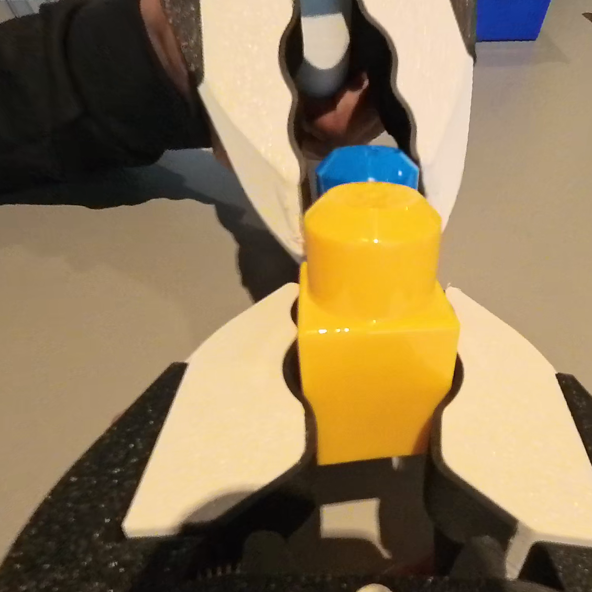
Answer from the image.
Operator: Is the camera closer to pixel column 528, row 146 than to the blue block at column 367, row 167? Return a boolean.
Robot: False
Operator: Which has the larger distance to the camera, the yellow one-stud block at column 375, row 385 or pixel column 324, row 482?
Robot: Pixel column 324, row 482
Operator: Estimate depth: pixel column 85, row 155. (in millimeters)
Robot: Roughly 294 millimeters
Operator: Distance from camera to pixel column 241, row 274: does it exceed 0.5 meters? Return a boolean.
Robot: False
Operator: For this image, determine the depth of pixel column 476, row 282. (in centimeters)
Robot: Roughly 23.1 centimeters
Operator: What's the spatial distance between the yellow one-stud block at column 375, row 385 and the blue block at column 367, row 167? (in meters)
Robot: Roughly 0.054 meters
